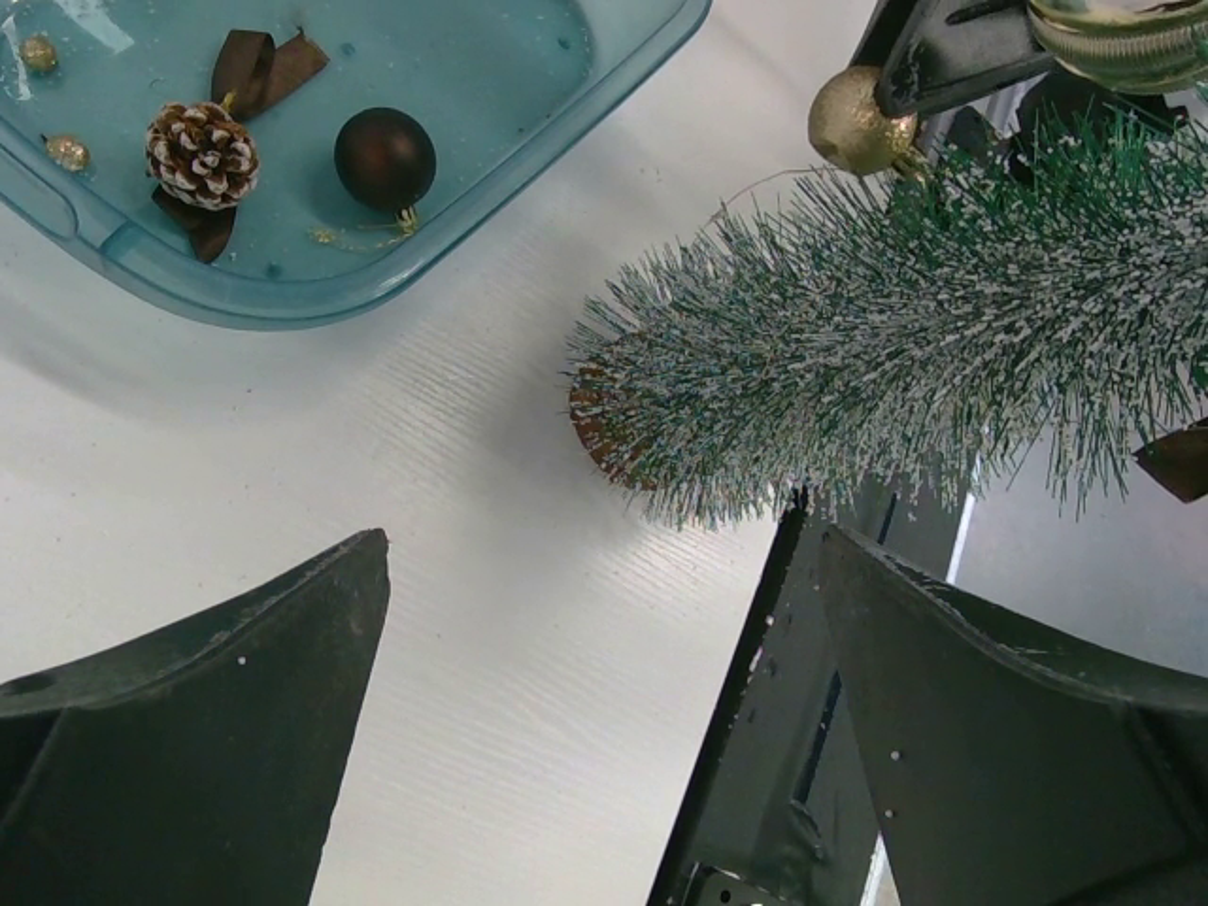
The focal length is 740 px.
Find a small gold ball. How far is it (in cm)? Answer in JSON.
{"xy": [854, 136], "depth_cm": 26.0}
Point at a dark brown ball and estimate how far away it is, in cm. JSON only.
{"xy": [384, 150], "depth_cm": 34.1}
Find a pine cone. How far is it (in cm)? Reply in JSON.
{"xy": [202, 159], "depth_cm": 30.8}
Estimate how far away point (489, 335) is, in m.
0.39
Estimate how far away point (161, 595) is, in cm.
30.1
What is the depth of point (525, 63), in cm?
43.6
